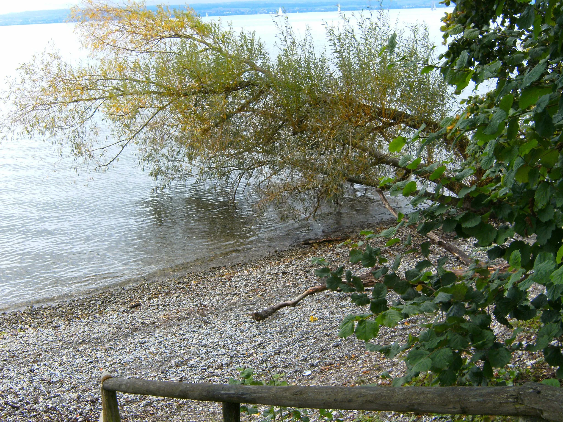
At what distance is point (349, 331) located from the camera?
232 centimetres

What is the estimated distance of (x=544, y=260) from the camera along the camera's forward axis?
2.04m

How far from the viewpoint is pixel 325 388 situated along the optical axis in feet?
7.45

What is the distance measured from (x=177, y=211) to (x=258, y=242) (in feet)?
14.0

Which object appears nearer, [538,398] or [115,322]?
[538,398]

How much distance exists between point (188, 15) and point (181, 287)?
6946 mm

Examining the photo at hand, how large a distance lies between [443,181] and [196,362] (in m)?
4.87

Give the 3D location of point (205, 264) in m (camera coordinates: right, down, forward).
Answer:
(-1.93, 1.35, 11.70)

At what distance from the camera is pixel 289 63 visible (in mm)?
11398

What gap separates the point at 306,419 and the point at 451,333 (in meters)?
1.49

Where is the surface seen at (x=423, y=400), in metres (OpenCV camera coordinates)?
(0.60, 0.80, 1.96)

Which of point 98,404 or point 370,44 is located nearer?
point 98,404

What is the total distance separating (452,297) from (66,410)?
4.82 metres

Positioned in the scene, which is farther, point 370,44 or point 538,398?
point 370,44

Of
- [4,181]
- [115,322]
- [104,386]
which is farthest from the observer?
[4,181]

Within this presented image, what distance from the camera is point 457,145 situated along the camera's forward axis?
30.8ft

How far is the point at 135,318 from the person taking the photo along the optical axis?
857 centimetres

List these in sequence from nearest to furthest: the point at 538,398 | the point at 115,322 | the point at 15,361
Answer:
the point at 538,398
the point at 15,361
the point at 115,322

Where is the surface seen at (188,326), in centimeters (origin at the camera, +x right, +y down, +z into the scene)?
(-155, 191, 764)

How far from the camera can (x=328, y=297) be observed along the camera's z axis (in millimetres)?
7699

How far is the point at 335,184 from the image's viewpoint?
1105cm

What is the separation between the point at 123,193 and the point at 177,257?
298 inches

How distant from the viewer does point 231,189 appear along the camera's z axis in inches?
610
